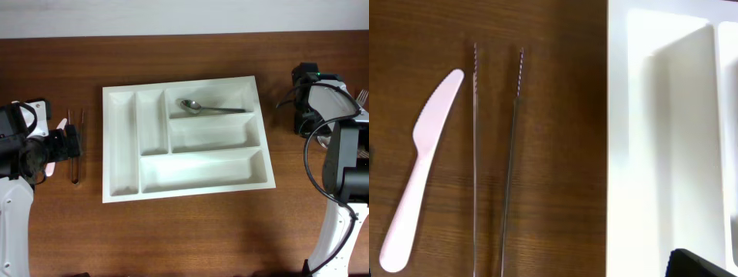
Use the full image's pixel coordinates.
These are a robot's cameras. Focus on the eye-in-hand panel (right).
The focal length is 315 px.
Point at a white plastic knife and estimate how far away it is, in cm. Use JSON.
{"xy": [418, 186], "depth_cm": 25.1}
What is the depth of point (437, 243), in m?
0.248
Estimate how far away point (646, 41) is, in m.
0.280
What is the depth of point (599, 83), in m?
0.289
